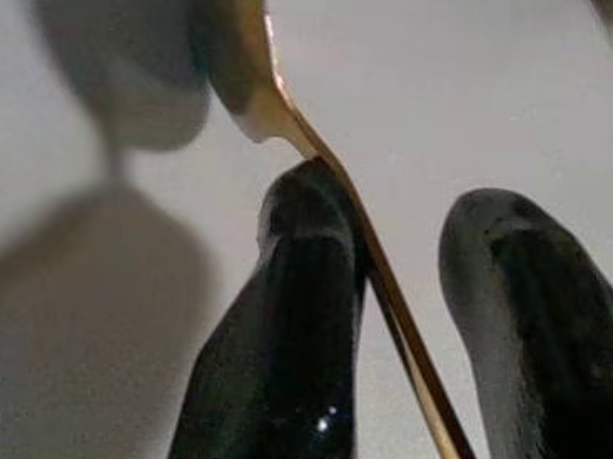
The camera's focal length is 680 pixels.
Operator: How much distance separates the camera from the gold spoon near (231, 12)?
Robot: 10.2 centimetres
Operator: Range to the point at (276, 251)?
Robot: 7.7 centimetres
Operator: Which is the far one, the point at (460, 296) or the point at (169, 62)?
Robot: the point at (169, 62)
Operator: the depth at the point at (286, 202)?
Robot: 8.6 centimetres
